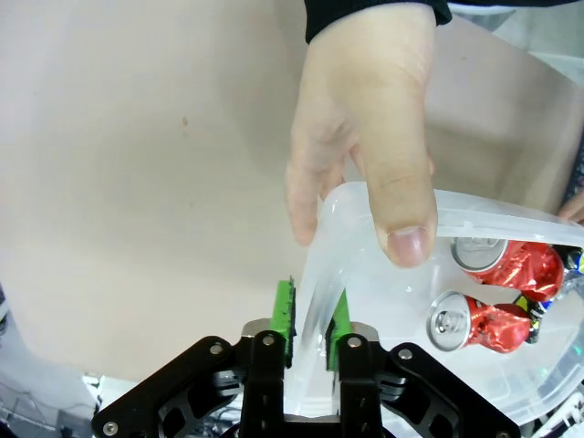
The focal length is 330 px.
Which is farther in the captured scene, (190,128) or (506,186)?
(506,186)

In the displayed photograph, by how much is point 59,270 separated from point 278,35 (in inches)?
15.83

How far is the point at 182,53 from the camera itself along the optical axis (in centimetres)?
28.1

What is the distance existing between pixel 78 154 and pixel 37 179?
0.241 feet

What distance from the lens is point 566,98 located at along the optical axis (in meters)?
0.321

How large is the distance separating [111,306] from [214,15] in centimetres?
38.5

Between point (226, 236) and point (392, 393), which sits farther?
point (226, 236)

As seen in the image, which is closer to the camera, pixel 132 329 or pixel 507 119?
pixel 507 119

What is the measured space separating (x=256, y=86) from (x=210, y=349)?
10.43 inches

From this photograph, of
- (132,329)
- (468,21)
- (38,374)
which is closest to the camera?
(468,21)

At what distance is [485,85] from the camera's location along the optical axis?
313mm

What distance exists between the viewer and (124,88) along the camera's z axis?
0.944ft

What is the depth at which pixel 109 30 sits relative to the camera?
0.258 meters

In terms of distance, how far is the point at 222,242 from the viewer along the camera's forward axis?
1.228 feet

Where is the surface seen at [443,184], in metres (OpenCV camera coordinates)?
(0.181, -0.047, 0.367)

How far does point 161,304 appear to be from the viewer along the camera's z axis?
0.407 meters

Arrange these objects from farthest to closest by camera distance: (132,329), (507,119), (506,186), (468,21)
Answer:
(132,329) > (506,186) > (507,119) > (468,21)

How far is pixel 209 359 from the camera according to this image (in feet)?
0.333

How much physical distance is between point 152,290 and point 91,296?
3.90 inches

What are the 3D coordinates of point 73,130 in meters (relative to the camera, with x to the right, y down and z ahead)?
(-0.240, -0.103, 0.298)

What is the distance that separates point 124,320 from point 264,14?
0.424 m

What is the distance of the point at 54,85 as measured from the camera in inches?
10.74

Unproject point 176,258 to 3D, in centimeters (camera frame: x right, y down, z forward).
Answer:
(-13.8, 4.2, 37.8)
